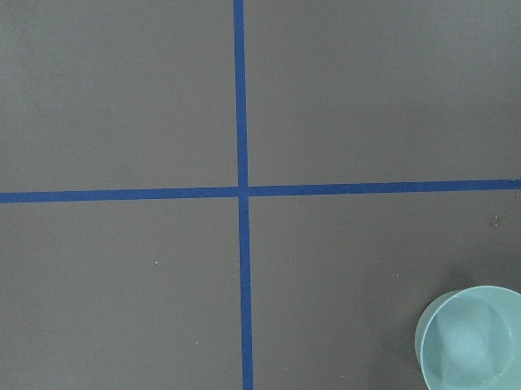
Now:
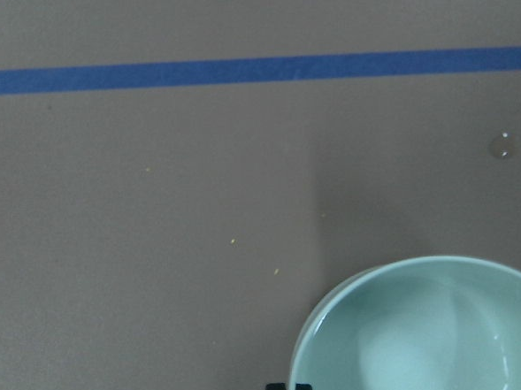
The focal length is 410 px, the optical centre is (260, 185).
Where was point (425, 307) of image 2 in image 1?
[463, 294]
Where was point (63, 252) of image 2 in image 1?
[301, 266]
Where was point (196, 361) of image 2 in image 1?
[359, 318]
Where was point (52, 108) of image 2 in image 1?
[298, 202]
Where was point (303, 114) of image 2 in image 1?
[407, 207]
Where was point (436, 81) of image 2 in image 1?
[464, 193]
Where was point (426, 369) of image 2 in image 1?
[465, 323]
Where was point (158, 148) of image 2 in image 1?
[344, 220]
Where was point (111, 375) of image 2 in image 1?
[320, 324]
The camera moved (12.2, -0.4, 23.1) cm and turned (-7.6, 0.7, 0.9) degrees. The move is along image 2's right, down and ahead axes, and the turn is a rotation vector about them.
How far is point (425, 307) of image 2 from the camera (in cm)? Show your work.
In image 1: (463, 294)
Lens distortion: small
With the camera's turn undone = (463, 294) rotated by (7.6, -0.7, -0.9) degrees = (453, 234)
Shift in y = 234 − 307 = -73 px
Pixels from centre = 234 − 185 = 49 px
Depth = (focal length × move down − pixels from centre × move ahead) ÷ shift = (410 × (-0.4) − 49 × 23.1) ÷ (-73) = (-164 − 1131.9) ÷ (-73) = -1295.9 ÷ (-73) = 17.8 cm
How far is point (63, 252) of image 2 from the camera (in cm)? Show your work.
In image 1: (301, 266)
Lens distortion: small
With the camera's turn undone = (301, 266) rotated by (7.6, -0.7, -0.9) degrees = (296, 210)
Shift in x = 296 − 63 = 233 px
Pixels from centre = 296 − 260 = 36 px
Depth = (focal length × move right − pixels from centre × move ahead) ÷ shift = (410 × 12.2 − 36 × 23.1) ÷ 233 = (5002 − 831.6) ÷ 233 = 4170.4 ÷ 233 = 17.9 cm
